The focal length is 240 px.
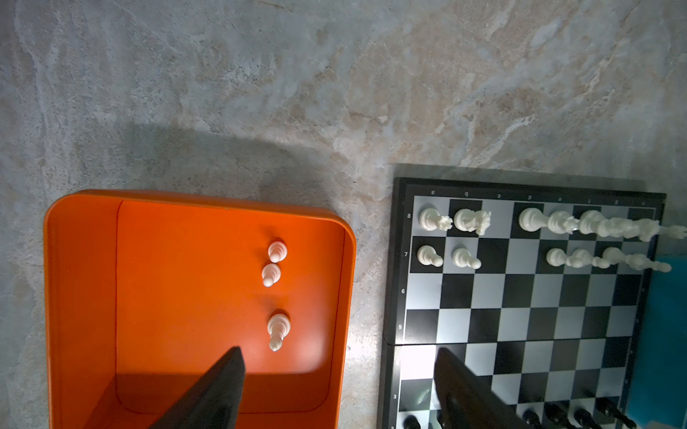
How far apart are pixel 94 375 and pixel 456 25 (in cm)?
39.6

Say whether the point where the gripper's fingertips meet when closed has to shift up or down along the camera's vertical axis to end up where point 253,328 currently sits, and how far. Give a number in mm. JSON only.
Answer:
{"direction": "down", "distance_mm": 39}

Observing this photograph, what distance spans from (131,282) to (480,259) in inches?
11.94

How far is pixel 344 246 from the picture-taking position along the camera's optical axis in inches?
8.46

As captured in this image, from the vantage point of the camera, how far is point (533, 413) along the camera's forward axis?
9.76 inches

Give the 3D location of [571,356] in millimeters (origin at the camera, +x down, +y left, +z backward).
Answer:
(131, -241, -248)

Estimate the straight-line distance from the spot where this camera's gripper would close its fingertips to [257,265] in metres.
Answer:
0.14

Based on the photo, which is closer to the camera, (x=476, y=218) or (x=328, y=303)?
(x=476, y=218)

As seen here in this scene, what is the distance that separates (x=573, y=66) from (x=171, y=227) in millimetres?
390

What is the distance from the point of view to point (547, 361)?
9.65 inches

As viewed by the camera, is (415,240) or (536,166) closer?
(415,240)

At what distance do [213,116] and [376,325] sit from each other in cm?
22.5

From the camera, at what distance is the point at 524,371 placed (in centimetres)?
24.3

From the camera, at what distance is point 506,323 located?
0.23 meters

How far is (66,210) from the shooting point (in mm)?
145

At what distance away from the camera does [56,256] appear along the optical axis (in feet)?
0.47

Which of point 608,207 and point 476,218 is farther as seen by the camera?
point 608,207

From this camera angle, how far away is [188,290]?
0.674ft

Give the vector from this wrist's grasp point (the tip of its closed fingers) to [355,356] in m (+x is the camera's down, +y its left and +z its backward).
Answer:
(0.073, -0.017, -0.141)

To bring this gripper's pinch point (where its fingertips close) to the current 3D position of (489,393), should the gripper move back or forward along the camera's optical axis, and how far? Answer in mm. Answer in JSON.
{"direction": "back", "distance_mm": 24}

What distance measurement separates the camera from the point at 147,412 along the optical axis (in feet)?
0.69

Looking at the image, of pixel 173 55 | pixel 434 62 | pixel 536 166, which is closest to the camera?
pixel 173 55

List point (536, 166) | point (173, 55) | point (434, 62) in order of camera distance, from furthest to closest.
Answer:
1. point (536, 166)
2. point (434, 62)
3. point (173, 55)

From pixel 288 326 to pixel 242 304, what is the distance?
0.04 metres

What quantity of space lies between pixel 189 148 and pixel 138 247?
0.281 feet

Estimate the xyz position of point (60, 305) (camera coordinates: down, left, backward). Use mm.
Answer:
(49, 172, -149)

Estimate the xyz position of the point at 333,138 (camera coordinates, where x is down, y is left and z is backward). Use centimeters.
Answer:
(-6.7, 0.4, -21.0)
